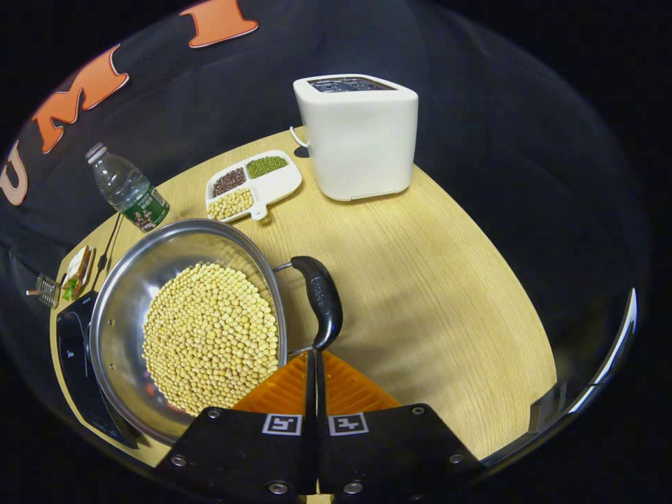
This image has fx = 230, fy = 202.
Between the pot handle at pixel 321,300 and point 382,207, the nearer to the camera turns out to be the pot handle at pixel 321,300.
